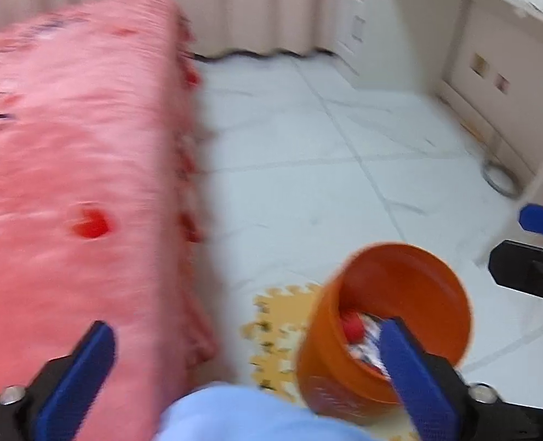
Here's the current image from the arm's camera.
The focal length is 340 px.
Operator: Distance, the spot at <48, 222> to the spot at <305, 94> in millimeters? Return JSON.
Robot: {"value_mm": 1385}
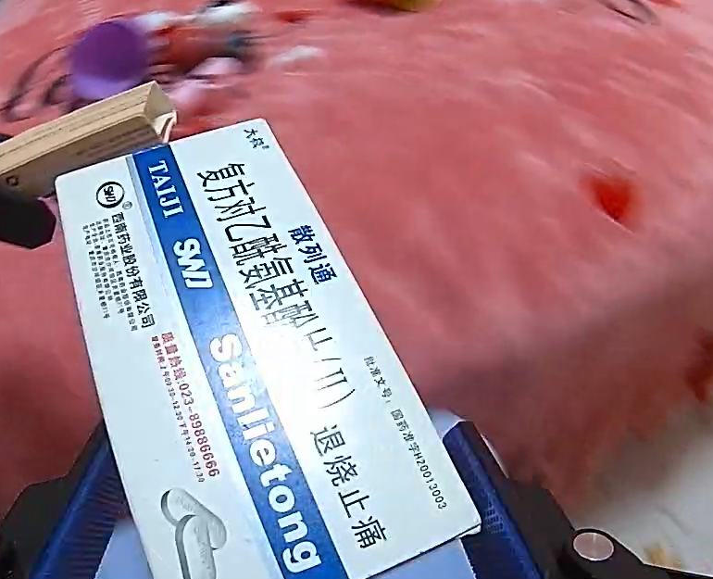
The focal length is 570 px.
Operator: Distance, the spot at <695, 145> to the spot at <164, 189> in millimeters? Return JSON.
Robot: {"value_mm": 401}
